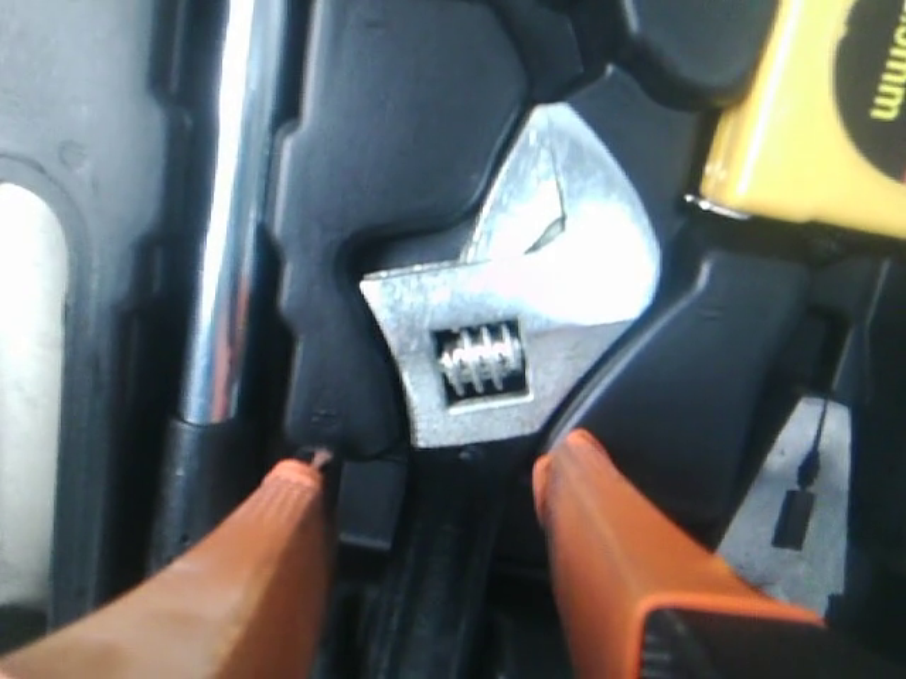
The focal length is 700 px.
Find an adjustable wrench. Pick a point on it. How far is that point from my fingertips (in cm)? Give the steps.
Where the fingertips would meet: at (448, 494), depth ≈ 12.0 cm
Adjustable wrench: at (524, 326), depth ≈ 10.5 cm
Ahead = object depth − fingertip depth = 10.5 − 12.0 = -1.5 cm
Right of the fingertips ≈ 1.2 cm
Down from the fingertips ≈ -2.9 cm
Straight-line distance = √(ahead² + right² + down²) = √((-1.5)² + 1.2² + (-2.9)²) = 3.5 cm
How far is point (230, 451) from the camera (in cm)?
10.7
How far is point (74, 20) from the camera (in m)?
0.091
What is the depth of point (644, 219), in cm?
10.2
